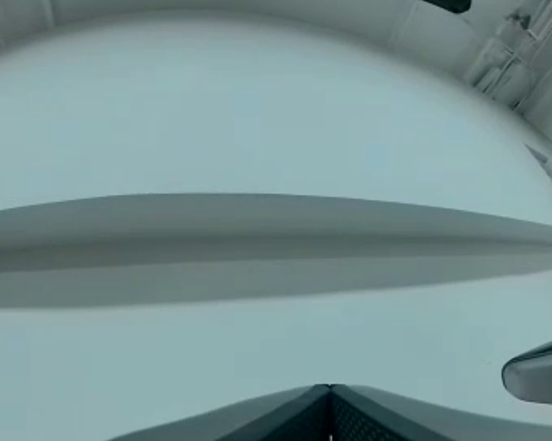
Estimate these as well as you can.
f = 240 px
Prompt: For this image, determine the depth of the surface at (311,334). Use cm. Round it.
Response: 47 centimetres

Prompt: How far into the scene is the surface at (196,90), counting from the camera? Use cm. Round it.
Response: 69 centimetres

Prompt: How far is the surface at (183,331) located from the surface at (132,236)? Use cm. Round it.
Response: 24 centimetres

Prompt: Which is closer to where the photo was taken from, the surface at (510,251) or the surface at (183,331)?
Response: The surface at (183,331)

